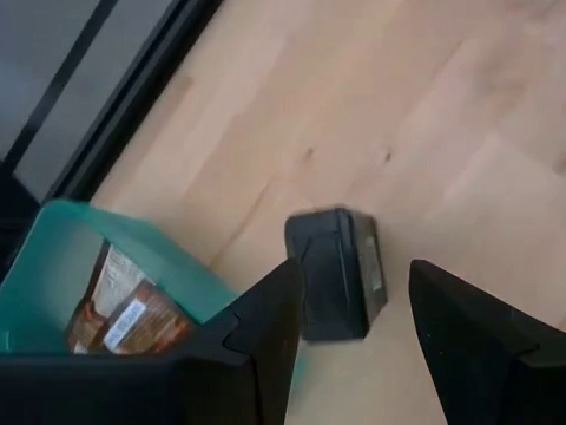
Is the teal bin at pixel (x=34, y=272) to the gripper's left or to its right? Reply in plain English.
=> For the teal bin, it's left.
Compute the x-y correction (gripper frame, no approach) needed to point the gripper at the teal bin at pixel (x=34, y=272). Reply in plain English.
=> The sideways and vertical offset from the gripper's axis to the teal bin at pixel (x=34, y=272) is 18.9 cm to the left and 5.9 cm down.
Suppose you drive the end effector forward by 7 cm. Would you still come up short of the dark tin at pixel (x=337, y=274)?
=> No
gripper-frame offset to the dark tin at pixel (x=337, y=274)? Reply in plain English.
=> You'd move 0.3 cm to the left, 2.1 cm down and 4.4 cm forward.
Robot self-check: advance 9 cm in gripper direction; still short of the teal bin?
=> Yes
